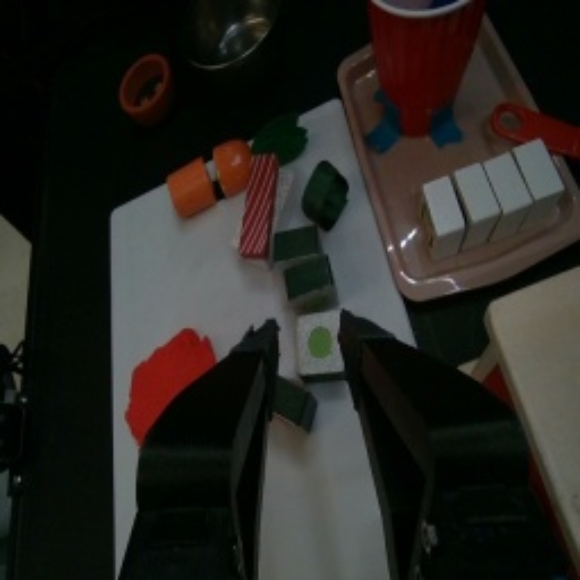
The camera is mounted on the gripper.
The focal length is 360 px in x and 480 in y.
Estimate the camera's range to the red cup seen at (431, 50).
245 millimetres
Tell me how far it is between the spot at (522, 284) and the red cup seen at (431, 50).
147 millimetres
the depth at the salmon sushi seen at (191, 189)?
351 millimetres
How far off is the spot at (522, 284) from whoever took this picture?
271 millimetres
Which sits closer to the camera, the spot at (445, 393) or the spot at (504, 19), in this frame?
the spot at (445, 393)
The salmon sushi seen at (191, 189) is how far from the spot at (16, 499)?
267 millimetres
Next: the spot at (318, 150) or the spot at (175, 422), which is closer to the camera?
the spot at (175, 422)
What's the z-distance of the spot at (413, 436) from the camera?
84 millimetres
